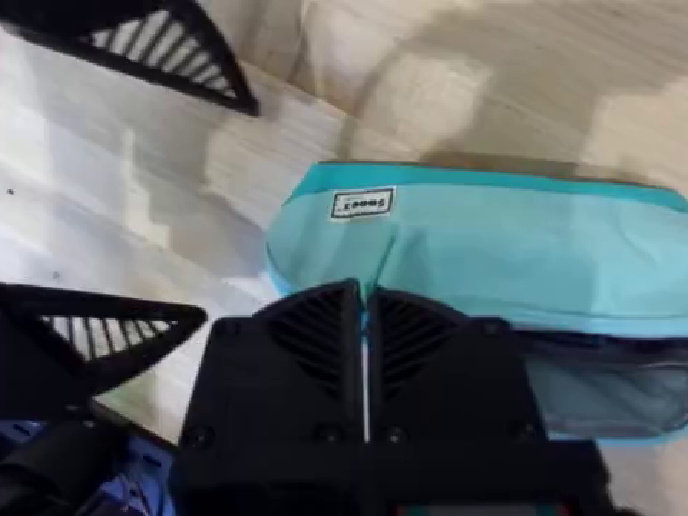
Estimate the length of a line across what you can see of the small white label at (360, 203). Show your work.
Physical size ≈ 3.1 cm
Endpoints: (333, 206), (392, 201)
Size in the image = √((392 − 333)² + (206 − 201)²) = 59 px
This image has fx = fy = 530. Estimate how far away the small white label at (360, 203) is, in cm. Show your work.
Depth = focal length × physical size ÷ size in the image = 530 × 3.1 ÷ 59 = 27.8 cm
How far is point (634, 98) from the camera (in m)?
0.27
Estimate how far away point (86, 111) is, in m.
0.34
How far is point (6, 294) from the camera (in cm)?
19.2
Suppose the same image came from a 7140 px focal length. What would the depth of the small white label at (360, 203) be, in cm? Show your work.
Depth = focal length × physical size ÷ size in the image = 7140 × 3.1 ÷ 59 = 375.2 cm
